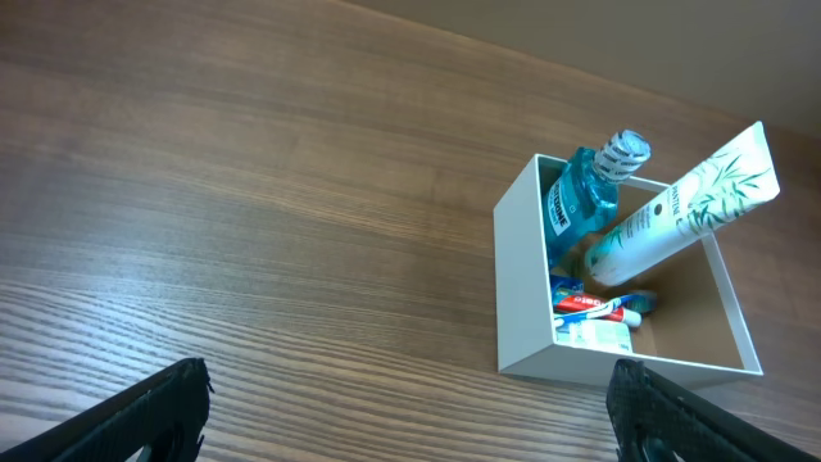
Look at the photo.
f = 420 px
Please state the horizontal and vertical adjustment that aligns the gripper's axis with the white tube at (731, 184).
The gripper should go 22.9 centimeters right and 2.6 centimeters down.

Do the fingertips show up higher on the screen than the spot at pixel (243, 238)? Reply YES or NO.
NO.

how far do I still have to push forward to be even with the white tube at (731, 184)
Around 20.9 centimeters forward.

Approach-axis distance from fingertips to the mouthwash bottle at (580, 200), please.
26.1 centimeters from the fingertips.

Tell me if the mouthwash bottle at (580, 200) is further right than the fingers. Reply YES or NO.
YES

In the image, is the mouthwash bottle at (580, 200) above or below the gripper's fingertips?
The mouthwash bottle at (580, 200) appears above the gripper's fingertips in the image.

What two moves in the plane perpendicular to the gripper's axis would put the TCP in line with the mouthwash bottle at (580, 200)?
You'd move 14.5 centimeters right and 6.0 centimeters down.

